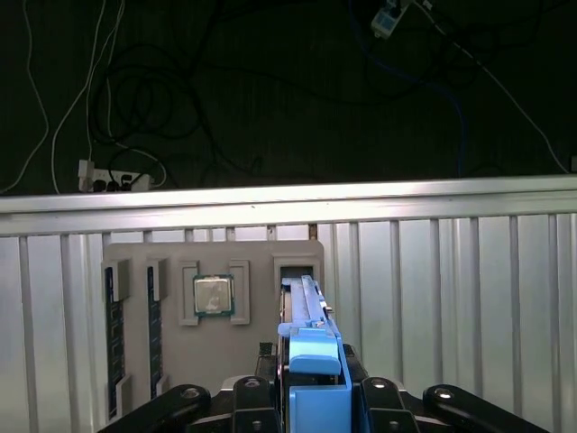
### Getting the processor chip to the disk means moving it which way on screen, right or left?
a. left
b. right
b. right

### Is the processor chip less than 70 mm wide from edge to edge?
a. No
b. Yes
b. Yes

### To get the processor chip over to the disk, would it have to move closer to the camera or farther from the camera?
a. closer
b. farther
a. closer

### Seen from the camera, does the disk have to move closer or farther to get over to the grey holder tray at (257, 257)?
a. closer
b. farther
b. farther

